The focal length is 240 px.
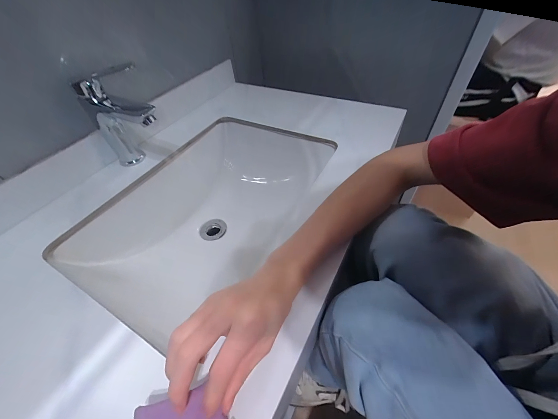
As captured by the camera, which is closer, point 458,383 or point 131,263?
point 458,383

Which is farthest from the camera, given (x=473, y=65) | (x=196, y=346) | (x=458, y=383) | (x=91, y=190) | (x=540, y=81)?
(x=540, y=81)

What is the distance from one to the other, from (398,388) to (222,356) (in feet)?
0.565

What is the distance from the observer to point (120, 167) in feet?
1.540

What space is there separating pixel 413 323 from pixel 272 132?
17.51 inches

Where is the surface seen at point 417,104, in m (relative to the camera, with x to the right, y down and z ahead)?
(0.409, -0.309, 0.706)

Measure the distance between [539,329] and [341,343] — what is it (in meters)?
0.271

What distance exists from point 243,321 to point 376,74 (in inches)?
28.62

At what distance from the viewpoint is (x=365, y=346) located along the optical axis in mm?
243

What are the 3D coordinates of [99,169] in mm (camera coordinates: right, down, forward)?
(-332, -75, 444)

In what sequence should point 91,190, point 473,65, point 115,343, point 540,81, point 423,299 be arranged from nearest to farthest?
point 115,343
point 423,299
point 91,190
point 473,65
point 540,81

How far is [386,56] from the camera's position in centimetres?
62.5

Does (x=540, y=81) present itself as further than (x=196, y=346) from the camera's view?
Yes

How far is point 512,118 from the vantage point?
0.237 m

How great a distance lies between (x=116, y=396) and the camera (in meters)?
0.239

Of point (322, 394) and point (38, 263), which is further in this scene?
point (322, 394)

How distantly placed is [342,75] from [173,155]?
0.432 meters

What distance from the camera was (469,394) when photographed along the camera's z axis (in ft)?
0.735

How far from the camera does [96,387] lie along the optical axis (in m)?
0.242

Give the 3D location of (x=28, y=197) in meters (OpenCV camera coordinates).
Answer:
(-0.384, -0.019, 0.367)

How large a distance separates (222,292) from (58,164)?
37.4 centimetres

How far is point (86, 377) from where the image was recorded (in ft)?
0.808

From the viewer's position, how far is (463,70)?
535 mm
